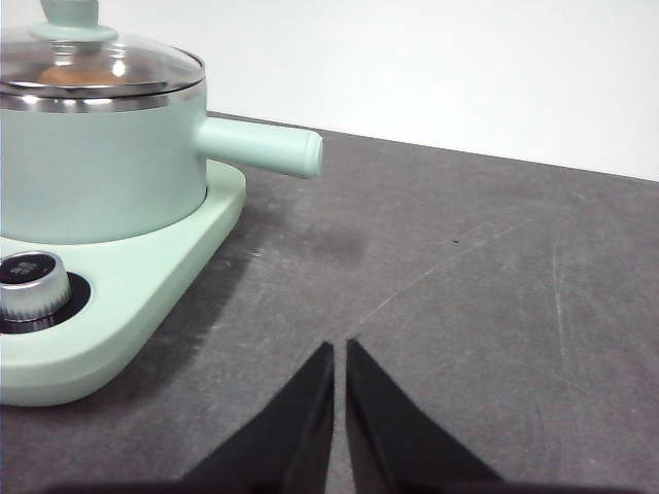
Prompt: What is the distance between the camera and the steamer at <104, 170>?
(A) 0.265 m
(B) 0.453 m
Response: A

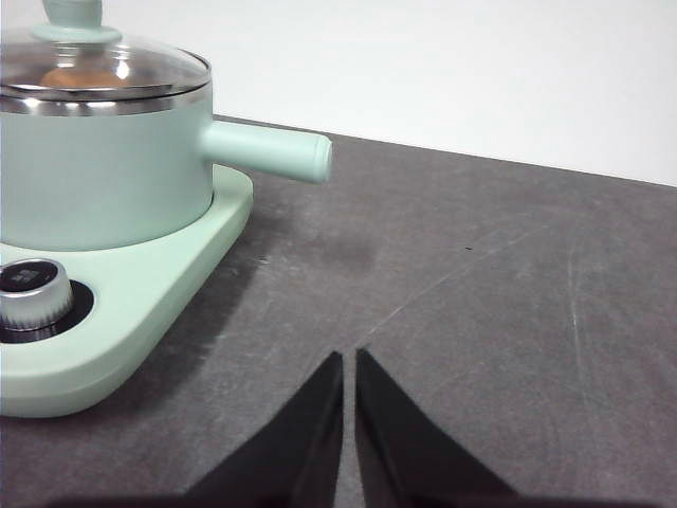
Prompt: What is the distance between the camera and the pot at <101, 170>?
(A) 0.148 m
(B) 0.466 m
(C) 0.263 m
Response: C

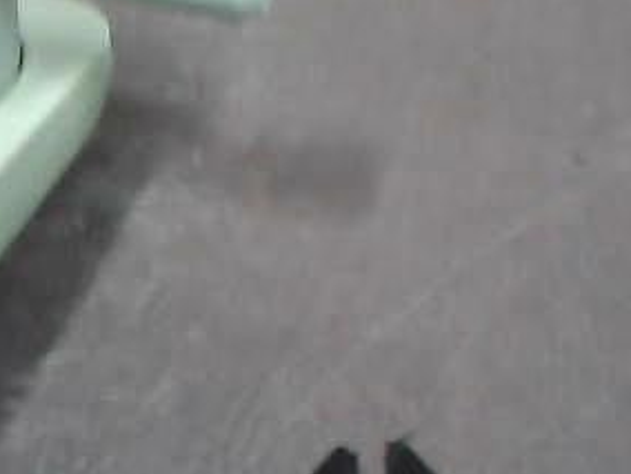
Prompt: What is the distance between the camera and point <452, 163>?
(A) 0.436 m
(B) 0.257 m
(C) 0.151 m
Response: A

